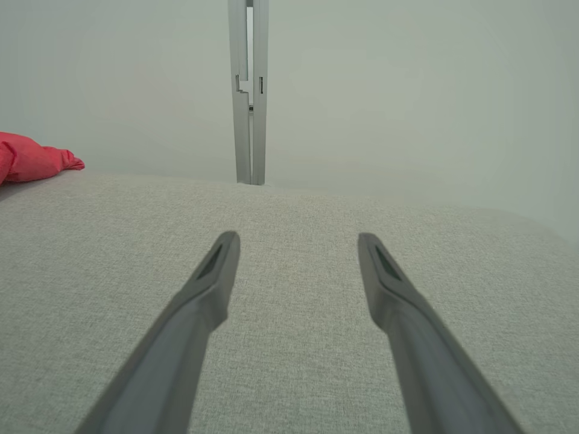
The depth at the spot at (x=173, y=111) is 71.6cm.
The distance from the camera to the spot at (x=518, y=275) exceeds that to the spot at (x=41, y=289) by 6.4cm.
Comparing how far the spot at (x=195, y=327) and the spot at (x=61, y=202) are from the camera, the nearer is the spot at (x=195, y=327).
In this image, the depth of the spot at (x=468, y=38) is roughly 60.3cm.
